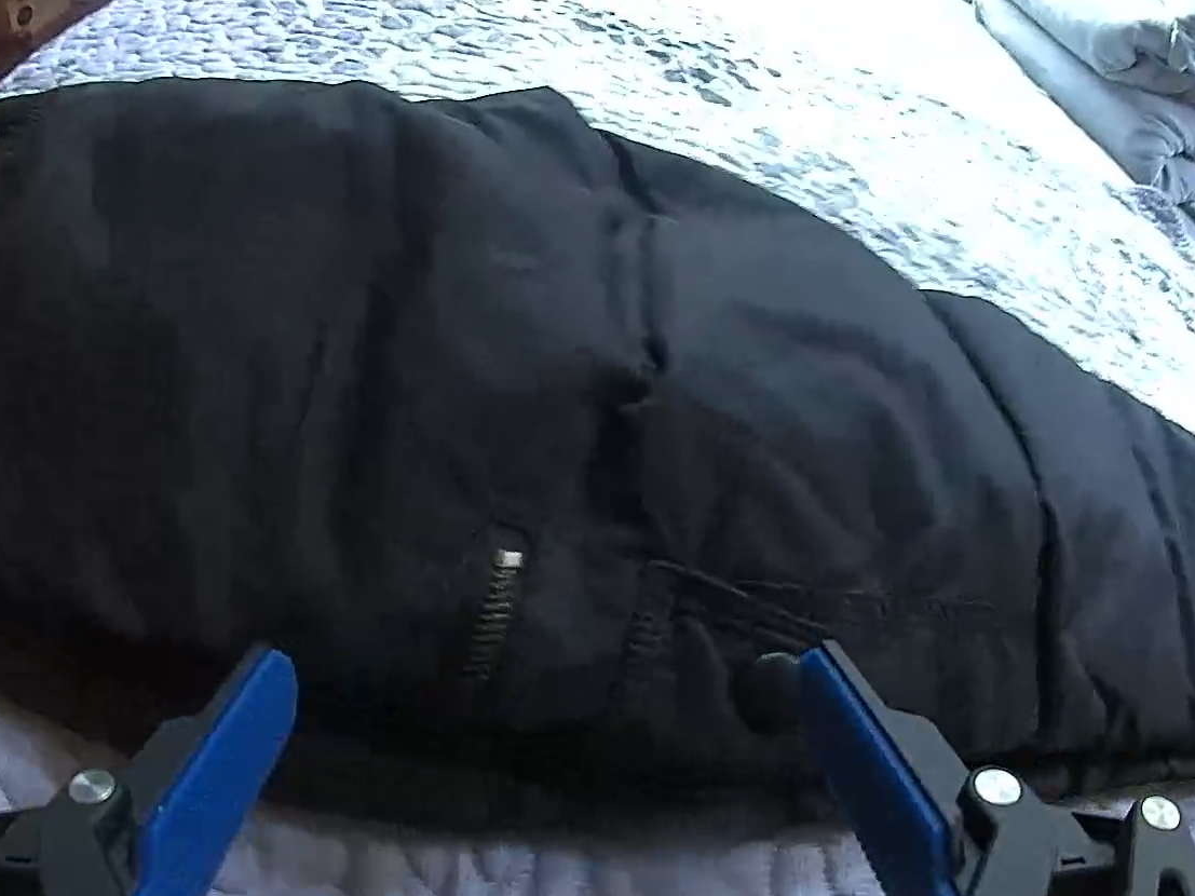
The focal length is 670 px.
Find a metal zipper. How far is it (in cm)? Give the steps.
Location: (489, 630)
Opposite edges: (474, 688), (513, 547)
Size in pixels = sqrt((513 - 474)^2 + (688 - 547)^2) = 146 px
True size ≈ 3.0 cm
Distance = focal length * true size / size in pixels = 670 * 3.0 / 146 = 13.8 cm
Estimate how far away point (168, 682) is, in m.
0.14
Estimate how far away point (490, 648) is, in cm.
13.0
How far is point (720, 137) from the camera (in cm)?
34.6
